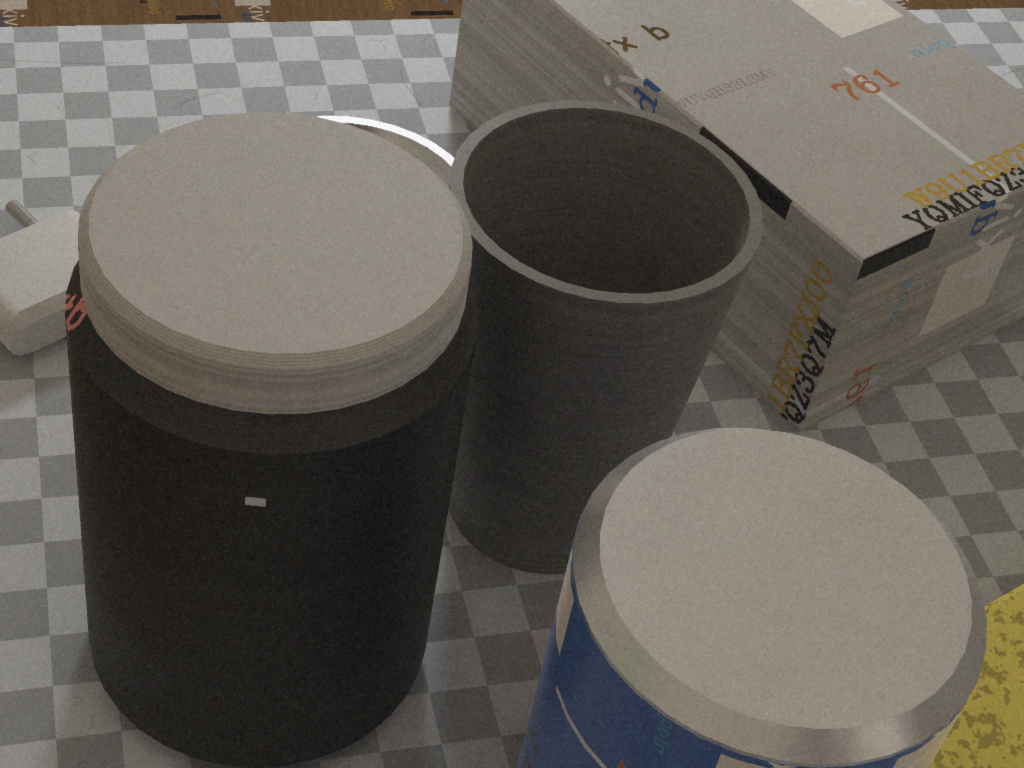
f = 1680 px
(1) I need to know which of the jar located at 266,428 and the cup located at 574,344 is farther from the camera.
Solution: The cup
(2) Estimate the real-world distance between the cup located at 574,344 and the spot at 601,401.
Solution: Roughly 0.020 m
(3) the camera and the spot at 554,109 less than 1 m apart?
Solution: Yes
(4) For the log: distance between the spot at 648,725 and the jar located at 266,428?
Solution: Roughly 0.084 m
